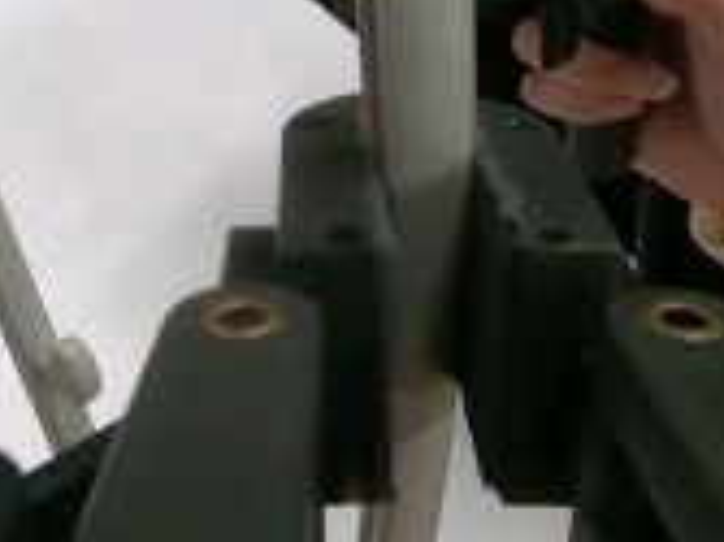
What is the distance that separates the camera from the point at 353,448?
0.299 feet

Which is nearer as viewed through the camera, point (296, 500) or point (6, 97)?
point (296, 500)

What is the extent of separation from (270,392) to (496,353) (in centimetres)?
2.7

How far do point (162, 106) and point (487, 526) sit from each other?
0.226 m

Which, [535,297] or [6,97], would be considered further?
[6,97]

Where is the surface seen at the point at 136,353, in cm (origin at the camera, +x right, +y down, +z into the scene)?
(-7.8, 2.9, 32.7)

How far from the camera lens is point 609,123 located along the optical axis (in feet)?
1.078

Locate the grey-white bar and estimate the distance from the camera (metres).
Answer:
(414, 10), 0.091 metres

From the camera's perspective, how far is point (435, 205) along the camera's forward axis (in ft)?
0.324

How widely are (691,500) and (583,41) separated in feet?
0.885

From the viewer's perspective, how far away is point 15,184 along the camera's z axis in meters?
0.342

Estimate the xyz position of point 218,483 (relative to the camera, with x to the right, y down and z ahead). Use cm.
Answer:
(-0.9, 1.4, 6.2)

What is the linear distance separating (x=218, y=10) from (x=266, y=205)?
0.134 metres

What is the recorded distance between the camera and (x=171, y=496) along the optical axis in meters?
0.061

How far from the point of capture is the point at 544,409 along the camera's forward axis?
0.293 feet

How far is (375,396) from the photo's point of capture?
0.090 meters

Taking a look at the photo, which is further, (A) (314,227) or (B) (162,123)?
(B) (162,123)

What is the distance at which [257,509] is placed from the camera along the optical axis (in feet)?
0.196
